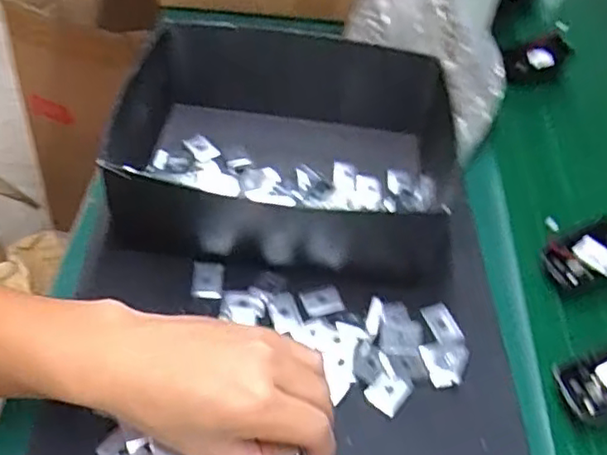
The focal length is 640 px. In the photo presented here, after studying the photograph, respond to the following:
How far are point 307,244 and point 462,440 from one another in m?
0.163

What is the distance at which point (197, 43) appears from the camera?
1.788ft

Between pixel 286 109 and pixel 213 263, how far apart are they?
192 mm

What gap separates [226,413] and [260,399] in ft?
0.060

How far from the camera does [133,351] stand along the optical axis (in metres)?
0.334

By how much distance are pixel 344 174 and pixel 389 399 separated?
0.202m

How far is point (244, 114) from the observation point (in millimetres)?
596

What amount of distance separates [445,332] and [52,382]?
0.836ft

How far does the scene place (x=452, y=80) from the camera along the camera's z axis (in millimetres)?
548

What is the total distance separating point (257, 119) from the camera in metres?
0.598

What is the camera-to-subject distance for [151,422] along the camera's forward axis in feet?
1.078

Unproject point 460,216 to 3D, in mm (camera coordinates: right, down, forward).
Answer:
(122, -8, 498)

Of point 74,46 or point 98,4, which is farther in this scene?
point 98,4

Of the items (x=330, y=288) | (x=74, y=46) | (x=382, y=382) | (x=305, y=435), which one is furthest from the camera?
(x=74, y=46)

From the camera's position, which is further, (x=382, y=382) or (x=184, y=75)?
(x=184, y=75)

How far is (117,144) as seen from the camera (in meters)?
0.504

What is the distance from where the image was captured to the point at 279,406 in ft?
1.034

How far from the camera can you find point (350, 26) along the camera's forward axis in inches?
24.91

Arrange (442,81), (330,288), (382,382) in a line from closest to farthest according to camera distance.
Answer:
(382,382) < (330,288) < (442,81)

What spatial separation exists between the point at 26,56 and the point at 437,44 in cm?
86.2

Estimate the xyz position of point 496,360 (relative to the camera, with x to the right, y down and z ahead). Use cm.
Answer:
(13.1, 9.0, 43.2)

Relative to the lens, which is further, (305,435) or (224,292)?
(224,292)

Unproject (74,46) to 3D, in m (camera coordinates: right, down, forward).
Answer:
(-0.396, -0.312, 1.109)
